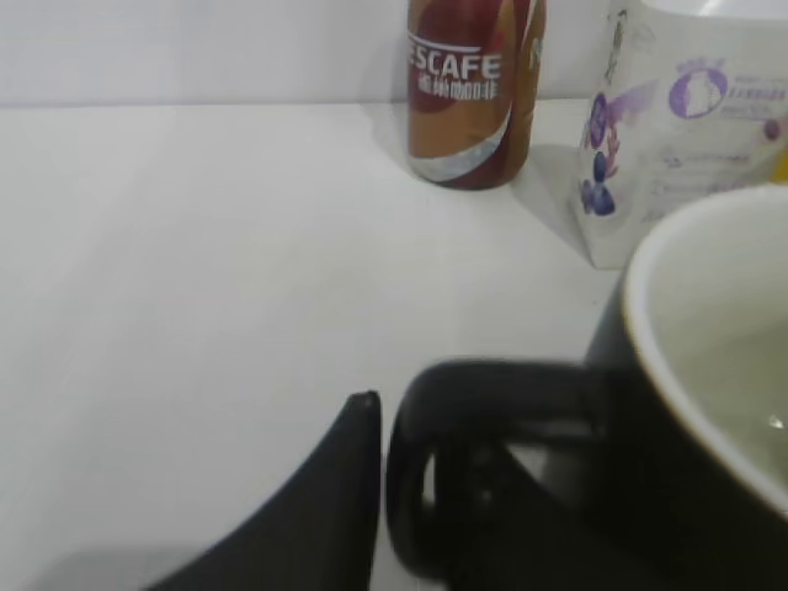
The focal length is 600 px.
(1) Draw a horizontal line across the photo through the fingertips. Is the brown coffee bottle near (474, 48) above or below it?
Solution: above
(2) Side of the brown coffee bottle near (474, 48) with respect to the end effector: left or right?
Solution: right
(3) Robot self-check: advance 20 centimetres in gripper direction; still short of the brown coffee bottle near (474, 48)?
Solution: no
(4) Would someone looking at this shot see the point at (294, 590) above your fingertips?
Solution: no
